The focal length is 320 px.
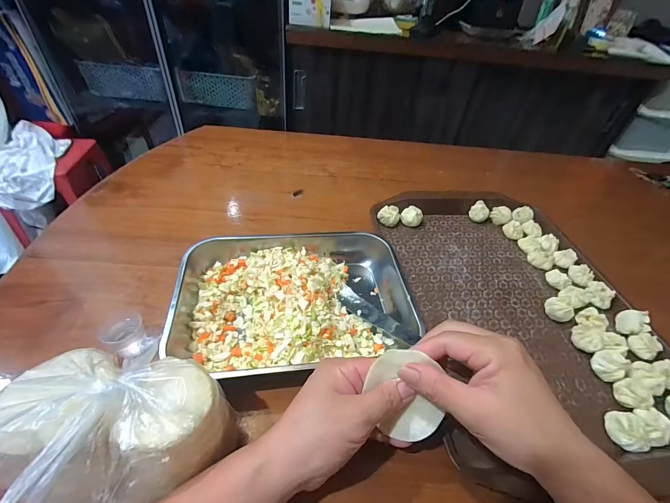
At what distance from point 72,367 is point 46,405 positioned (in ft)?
0.090

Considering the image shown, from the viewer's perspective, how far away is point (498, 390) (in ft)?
0.686

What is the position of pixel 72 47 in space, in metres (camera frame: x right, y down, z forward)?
(-1.109, -0.863, 1.360)

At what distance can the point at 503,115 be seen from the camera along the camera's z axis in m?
1.396

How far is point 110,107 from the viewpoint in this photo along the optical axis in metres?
1.554

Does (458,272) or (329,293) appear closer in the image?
(329,293)

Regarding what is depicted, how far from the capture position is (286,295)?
35.8cm

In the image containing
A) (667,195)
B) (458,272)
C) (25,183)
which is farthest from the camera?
(25,183)

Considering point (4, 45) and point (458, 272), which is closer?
point (458, 272)

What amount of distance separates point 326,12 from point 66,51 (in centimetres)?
110.5

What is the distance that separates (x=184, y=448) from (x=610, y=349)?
43.5 cm

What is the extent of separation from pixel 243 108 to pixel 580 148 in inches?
60.16

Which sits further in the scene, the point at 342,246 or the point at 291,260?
the point at 342,246

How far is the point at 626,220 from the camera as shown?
0.682 meters

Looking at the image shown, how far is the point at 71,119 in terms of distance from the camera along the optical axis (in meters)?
1.383

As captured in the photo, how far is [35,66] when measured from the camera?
1260 millimetres

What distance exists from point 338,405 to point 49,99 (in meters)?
1.771

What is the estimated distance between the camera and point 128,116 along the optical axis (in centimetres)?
165.2

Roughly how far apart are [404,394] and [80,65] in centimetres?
177.6

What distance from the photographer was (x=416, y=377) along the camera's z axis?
9.30 inches

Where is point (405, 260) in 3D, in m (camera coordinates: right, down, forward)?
(0.100, 0.013, 0.453)

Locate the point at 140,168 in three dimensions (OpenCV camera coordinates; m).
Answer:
(-0.344, -0.147, 0.569)

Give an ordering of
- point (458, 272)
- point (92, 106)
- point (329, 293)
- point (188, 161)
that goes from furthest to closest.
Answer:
point (92, 106), point (188, 161), point (458, 272), point (329, 293)
